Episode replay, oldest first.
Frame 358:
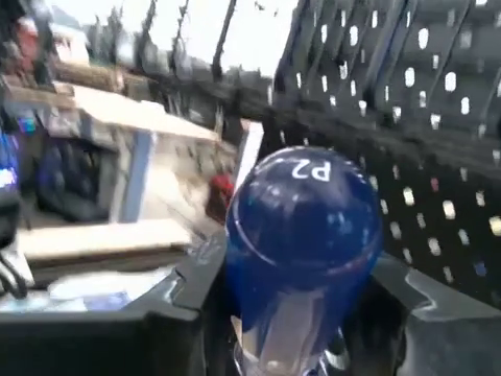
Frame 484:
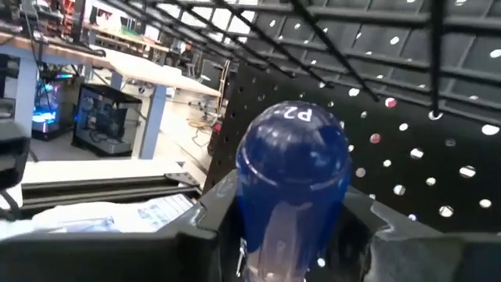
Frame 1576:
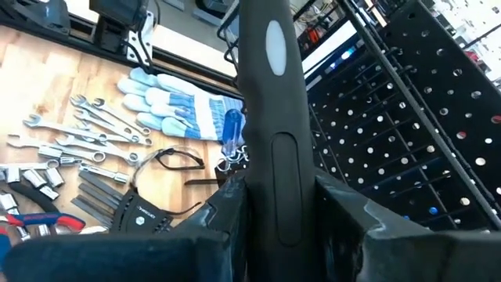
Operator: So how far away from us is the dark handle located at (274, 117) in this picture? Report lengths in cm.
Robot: 8.8
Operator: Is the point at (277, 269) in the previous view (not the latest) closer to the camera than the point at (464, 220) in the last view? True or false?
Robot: true
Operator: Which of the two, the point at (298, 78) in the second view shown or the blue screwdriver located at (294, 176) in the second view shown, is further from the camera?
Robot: point at (298, 78) in the second view shown
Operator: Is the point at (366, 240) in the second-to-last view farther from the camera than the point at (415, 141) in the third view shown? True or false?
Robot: false
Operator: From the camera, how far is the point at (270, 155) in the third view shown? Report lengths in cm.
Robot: 8.7
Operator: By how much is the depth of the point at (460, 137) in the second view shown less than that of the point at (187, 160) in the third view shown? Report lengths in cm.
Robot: 36.8
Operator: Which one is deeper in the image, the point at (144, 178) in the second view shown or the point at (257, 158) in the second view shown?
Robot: point at (144, 178) in the second view shown
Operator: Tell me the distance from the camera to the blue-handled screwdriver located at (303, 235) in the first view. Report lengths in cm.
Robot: 6.6
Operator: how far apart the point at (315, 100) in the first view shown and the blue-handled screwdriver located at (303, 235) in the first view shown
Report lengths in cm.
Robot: 24.9
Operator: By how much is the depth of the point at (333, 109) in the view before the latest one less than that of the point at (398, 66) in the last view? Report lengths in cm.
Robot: 8.0
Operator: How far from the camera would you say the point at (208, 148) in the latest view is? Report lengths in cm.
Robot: 55.6
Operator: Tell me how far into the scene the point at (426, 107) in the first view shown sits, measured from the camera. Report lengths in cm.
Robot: 24.1
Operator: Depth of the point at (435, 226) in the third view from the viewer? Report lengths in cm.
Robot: 22.7
